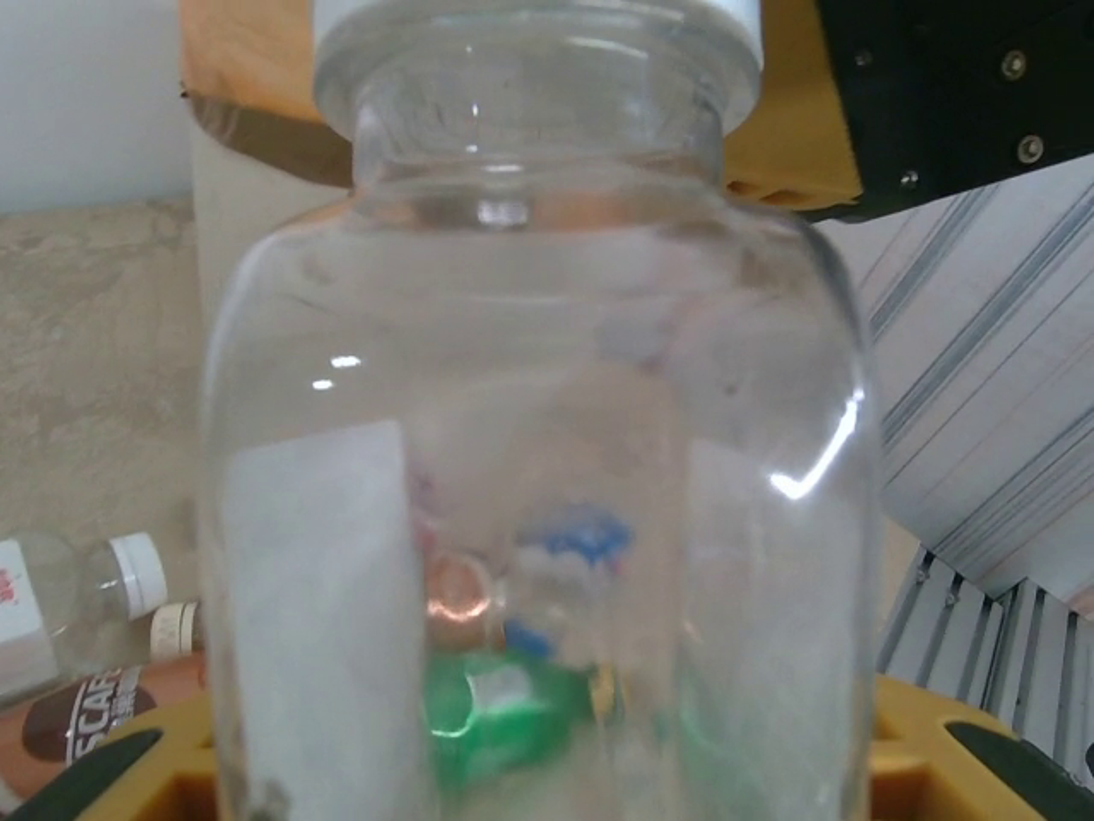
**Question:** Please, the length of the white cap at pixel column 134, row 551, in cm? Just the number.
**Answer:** 3.9

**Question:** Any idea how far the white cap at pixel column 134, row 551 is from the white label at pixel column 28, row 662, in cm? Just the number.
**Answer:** 5.8

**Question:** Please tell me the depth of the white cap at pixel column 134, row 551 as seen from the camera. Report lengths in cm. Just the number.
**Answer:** 31.5

